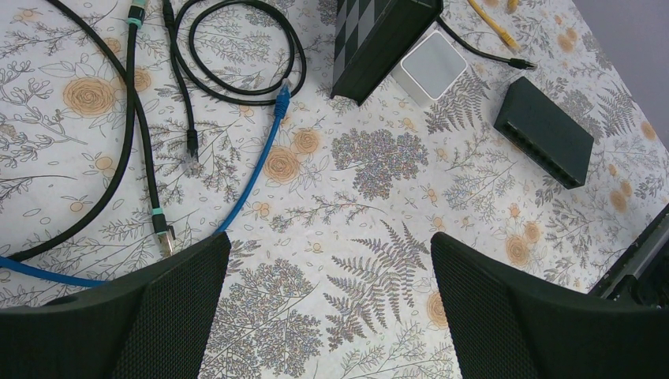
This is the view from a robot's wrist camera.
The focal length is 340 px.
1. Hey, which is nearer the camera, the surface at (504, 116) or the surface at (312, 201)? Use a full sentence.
Of the surface at (504, 116) and the surface at (312, 201), the lower depth value goes to the surface at (312, 201).
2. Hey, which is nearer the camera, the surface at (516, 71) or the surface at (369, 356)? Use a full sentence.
Of the surface at (516, 71) and the surface at (369, 356), the lower depth value goes to the surface at (369, 356).
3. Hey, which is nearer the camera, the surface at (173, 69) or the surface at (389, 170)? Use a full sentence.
Of the surface at (173, 69) and the surface at (389, 170), the lower depth value goes to the surface at (173, 69).
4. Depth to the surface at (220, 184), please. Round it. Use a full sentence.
From the viewpoint of this photo, the surface at (220, 184) is 33 centimeters away.
